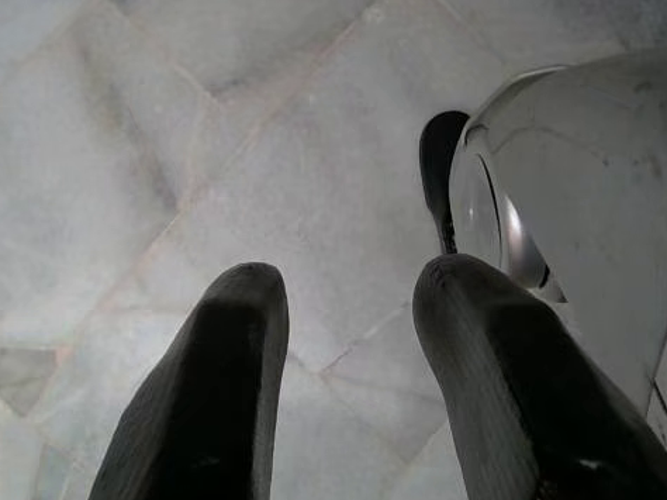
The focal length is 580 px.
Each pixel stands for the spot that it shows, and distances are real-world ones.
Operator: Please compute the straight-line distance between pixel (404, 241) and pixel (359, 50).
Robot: 21.4 centimetres
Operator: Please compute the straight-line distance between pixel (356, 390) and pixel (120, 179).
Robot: 36.7 centimetres
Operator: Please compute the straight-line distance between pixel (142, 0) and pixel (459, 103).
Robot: 37.6 centimetres
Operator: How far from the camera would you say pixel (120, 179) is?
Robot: 65.7 centimetres
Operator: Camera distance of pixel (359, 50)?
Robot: 61.6 centimetres
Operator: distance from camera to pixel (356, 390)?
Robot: 65.2 centimetres
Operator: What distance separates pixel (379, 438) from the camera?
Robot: 65.6 centimetres
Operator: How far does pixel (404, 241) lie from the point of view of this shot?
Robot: 62.8 centimetres
